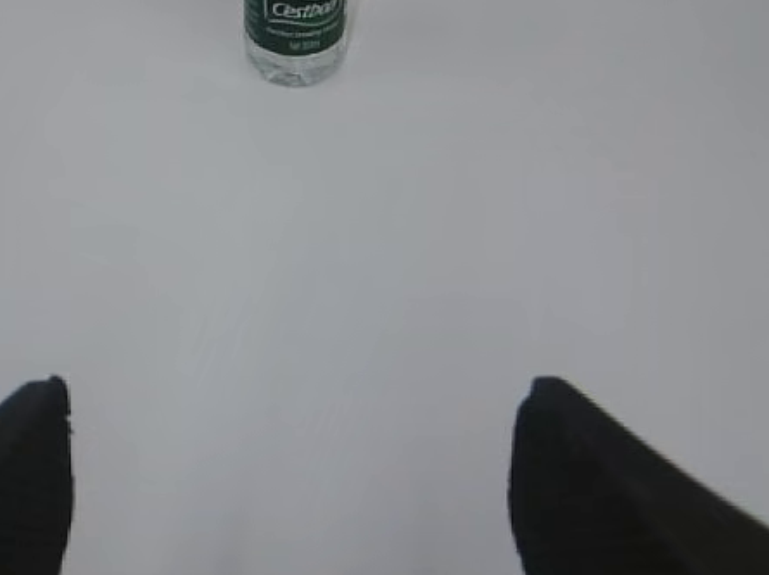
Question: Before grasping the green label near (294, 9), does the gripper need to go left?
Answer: No

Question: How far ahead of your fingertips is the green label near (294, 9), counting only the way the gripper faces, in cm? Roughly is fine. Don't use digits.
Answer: Thirty-five centimetres

